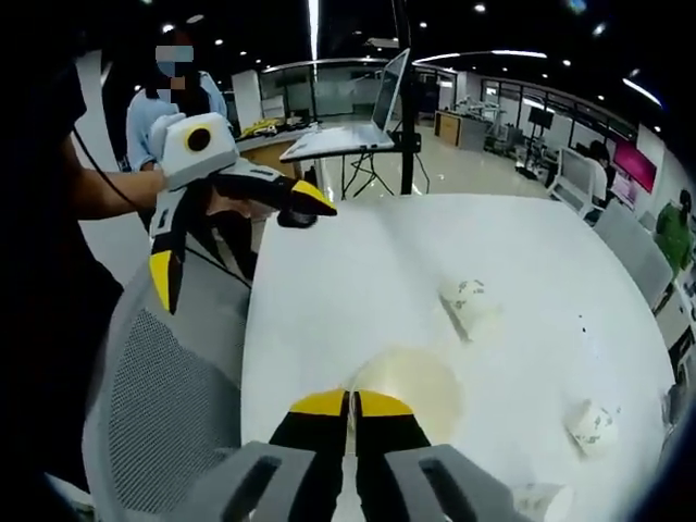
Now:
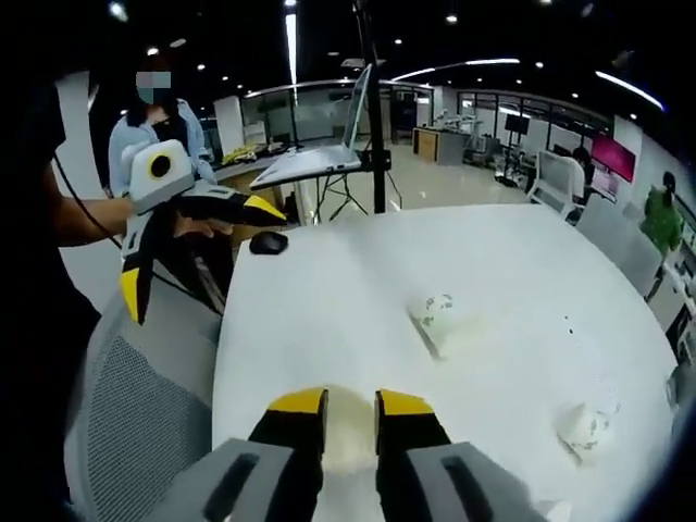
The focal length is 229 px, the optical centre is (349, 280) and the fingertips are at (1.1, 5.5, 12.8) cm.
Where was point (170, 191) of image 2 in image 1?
[207, 168]
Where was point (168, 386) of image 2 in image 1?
[194, 360]
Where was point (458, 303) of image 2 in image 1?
[487, 290]
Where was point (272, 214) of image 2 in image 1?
[321, 202]
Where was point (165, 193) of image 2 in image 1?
[202, 169]
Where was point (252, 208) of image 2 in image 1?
[301, 194]
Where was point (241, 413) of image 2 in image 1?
[271, 396]
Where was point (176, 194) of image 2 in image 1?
[214, 171]
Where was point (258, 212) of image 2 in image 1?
[308, 199]
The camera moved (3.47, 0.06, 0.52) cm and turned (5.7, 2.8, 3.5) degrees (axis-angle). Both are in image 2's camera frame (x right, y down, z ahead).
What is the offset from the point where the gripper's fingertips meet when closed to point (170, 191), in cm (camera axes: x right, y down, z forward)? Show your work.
In image 1: (207, 168)
Lens distortion: too large to triangulate
Depth ≈ 17.6 cm
Right of the camera ≈ -19.2 cm
Down from the camera ≈ -9.5 cm
From the fingertips = (right, down, depth) - fingertips = (-19.2, -9.5, 17.6) - (1.1, 5.5, 12.8) = (-20.3, -15.0, 4.8) cm
Would closing now pinch that exact spot? no
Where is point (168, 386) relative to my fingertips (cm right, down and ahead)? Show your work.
In image 1: (194, 360)
Lens distortion: too large to triangulate
Depth ≈ 20.3 cm
Right of the camera ≈ -23.5 cm
Down from the camera ≈ 13.7 cm
From the fingertips = (right, down, depth) - fingertips = (-23.5, 13.7, 20.3) - (1.1, 5.5, 12.8) = (-24.6, 8.2, 7.5) cm
Would closing now pinch that exact spot? no
